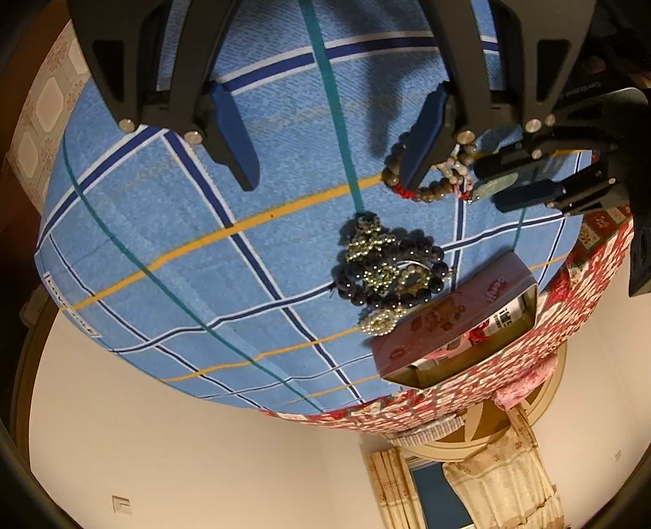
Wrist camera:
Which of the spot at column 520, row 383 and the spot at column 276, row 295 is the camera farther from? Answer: spot at column 520, row 383
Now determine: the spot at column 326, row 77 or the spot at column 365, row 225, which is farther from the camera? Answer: spot at column 365, row 225
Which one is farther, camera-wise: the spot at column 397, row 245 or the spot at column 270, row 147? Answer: spot at column 397, row 245
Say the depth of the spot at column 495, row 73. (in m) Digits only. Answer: 0.096
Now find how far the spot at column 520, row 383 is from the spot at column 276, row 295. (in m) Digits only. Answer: 2.001
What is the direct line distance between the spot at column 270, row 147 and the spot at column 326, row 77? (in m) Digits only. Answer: 0.044
